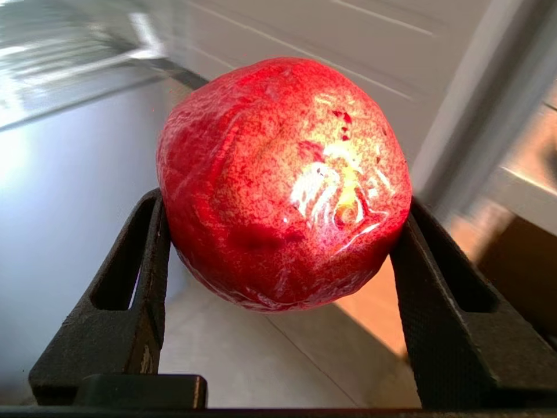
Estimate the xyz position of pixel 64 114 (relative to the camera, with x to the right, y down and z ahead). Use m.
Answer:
(-0.354, -0.156, 0.589)

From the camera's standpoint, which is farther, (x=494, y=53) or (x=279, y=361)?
(x=279, y=361)

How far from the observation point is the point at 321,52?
14.17 inches

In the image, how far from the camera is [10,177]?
1.885 feet

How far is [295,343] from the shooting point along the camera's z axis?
118.7 cm

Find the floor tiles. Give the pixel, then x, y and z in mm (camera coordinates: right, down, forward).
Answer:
(247, 360), at (-97, 460, 1129)

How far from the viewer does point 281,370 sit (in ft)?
3.68

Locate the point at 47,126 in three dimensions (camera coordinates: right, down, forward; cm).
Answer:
(-37.7, -13.4, 57.7)

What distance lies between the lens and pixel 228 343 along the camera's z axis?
1.15m

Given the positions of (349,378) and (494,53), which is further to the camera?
(349,378)

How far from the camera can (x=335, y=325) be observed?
1254 millimetres

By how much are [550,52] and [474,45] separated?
0.04 meters

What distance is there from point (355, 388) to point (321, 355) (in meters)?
0.13

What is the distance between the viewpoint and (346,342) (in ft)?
3.99

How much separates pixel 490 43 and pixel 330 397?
1054mm

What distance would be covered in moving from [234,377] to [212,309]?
0.23m

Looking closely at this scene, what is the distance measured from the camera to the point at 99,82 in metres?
0.61
